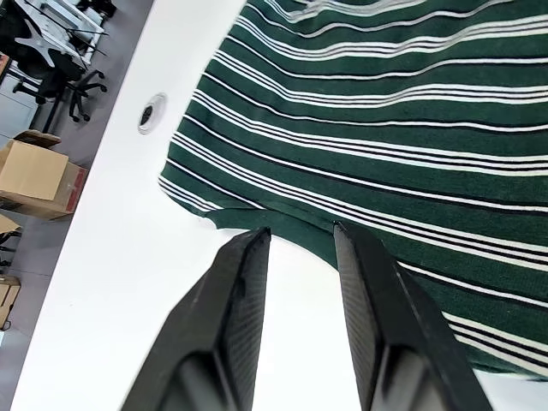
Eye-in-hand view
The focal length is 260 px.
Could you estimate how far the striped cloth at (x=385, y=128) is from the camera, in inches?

6.7

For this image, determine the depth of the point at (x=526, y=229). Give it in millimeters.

122

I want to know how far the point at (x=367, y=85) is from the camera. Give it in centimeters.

19.2

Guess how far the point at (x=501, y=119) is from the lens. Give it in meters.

0.139

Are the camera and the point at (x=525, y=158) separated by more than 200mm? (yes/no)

no

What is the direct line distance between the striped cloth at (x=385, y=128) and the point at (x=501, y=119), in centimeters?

6.0

